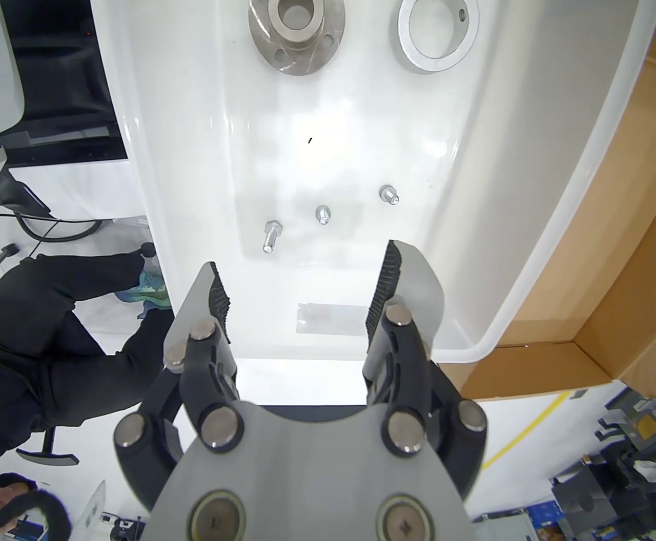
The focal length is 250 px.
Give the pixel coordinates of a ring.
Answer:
[436,63]

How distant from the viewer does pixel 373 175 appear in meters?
0.191

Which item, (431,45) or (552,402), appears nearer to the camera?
(431,45)

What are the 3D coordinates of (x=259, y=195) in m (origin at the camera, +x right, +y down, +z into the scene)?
(-0.046, -0.055, 0.201)

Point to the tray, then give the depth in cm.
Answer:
(357, 127), 17.3 cm

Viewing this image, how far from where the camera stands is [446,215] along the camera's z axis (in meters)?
0.207

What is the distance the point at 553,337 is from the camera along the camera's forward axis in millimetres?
295

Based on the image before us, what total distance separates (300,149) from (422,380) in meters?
0.169

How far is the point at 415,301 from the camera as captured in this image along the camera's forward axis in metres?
0.094

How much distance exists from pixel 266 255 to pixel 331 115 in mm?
129

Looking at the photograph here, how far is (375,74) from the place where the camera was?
15.6cm

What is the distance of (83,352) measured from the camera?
0.731 metres

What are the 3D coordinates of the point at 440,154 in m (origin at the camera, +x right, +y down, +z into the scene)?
(0.096, -0.083, 0.182)

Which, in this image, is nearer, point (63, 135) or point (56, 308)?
point (63, 135)

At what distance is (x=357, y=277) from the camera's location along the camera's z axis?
24.4 cm

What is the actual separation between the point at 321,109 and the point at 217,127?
0.247 feet

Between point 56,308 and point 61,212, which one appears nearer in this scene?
point 61,212

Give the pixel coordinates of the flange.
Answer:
(266, 41)

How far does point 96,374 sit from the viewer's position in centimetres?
69.2

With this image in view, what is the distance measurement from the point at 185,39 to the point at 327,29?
3.51 inches
